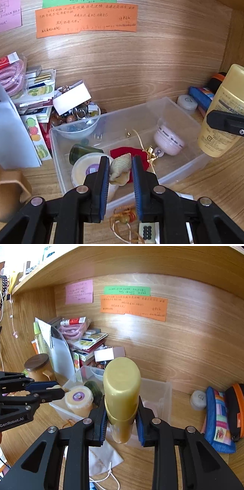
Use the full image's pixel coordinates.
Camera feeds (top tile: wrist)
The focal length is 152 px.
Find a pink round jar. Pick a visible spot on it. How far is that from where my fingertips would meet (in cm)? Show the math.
Where the fingertips would meet: pixel (121, 162), depth ≈ 13.1 cm
Pink round jar: pixel (169, 139), depth ≈ 25.7 cm
Forward = object depth - fingertip depth = 25.7 - 13.1 = 12.6 cm
Right of the fingertips ≈ 8.4 cm
Down from the fingertips ≈ -0.5 cm
Distance = √(forward² + right² + down²) = √(12.6² + 8.4² + (-0.5)²) = 15.2 cm
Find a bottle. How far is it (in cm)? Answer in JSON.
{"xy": [238, 90], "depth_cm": 10.0}
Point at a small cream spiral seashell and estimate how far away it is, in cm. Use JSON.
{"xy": [121, 169], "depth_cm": 12.2}
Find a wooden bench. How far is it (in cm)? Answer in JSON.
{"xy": [220, 197], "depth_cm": 21.9}
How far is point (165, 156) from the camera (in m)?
0.297
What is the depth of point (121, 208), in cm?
17.9
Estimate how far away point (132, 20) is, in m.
0.265
